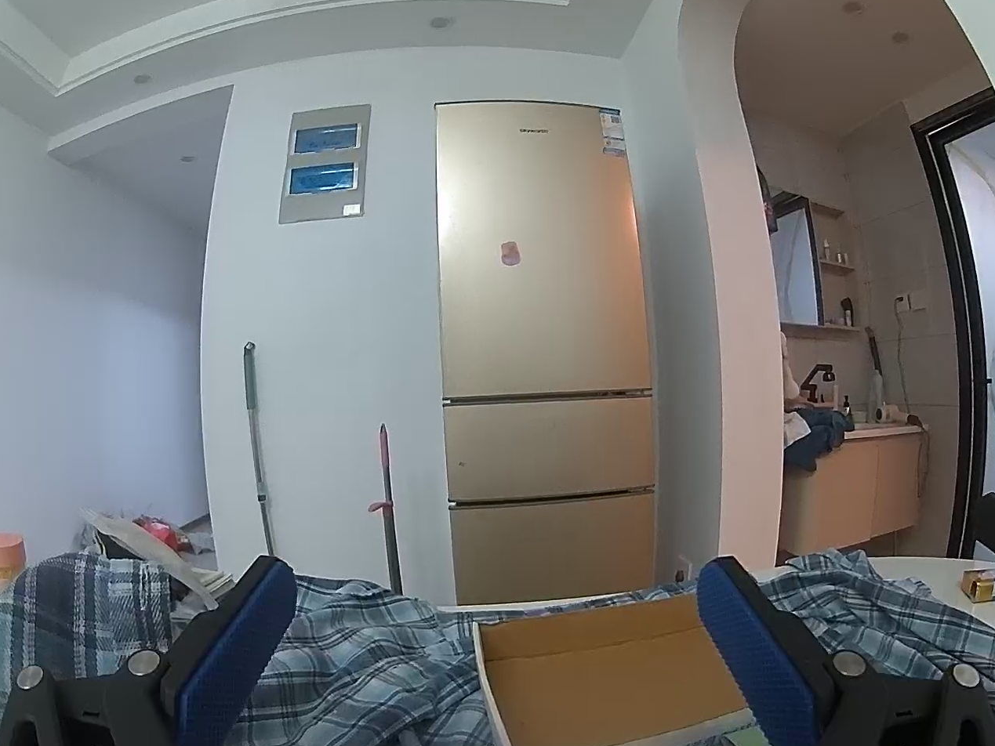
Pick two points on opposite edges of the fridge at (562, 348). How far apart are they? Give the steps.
Physical span ≈ 51.6 cm
Edge pixels: (441, 354), (648, 345)
Apparent span = √((648 − 441)² + (354 − 345)²) = 207 px
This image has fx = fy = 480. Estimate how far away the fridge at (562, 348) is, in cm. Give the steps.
Distance = focal length × physical span / apparent span = 480 × 51.6 / 207 = 119.7 cm
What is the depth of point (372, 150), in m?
1.581
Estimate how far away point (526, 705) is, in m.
0.313
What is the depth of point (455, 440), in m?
1.138
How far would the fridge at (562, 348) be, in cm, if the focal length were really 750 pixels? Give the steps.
Distance = focal length × physical span / apparent span = 750 × 51.6 / 207 = 187.0 cm
